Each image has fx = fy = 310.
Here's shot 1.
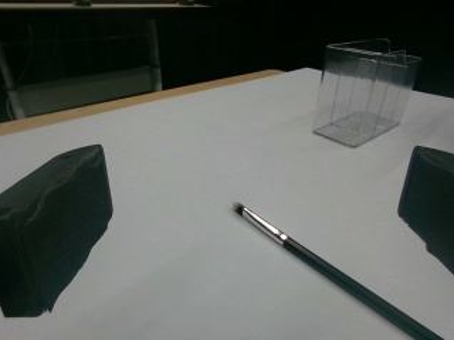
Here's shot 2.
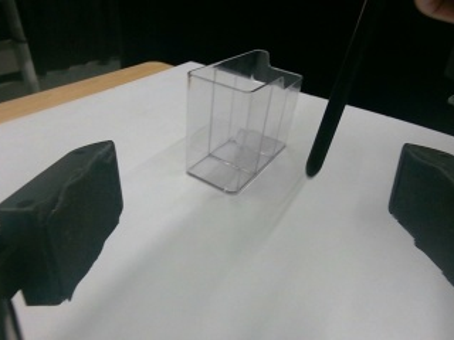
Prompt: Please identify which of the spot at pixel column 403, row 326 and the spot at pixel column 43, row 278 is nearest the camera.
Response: spot at pixel column 43, row 278

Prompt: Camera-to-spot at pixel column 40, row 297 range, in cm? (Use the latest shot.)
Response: 6.7

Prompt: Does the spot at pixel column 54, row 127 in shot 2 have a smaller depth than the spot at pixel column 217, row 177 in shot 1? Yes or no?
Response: No

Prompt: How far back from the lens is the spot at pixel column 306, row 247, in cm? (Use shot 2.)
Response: 24.8

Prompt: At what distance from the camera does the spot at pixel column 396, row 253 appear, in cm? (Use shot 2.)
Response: 25.2

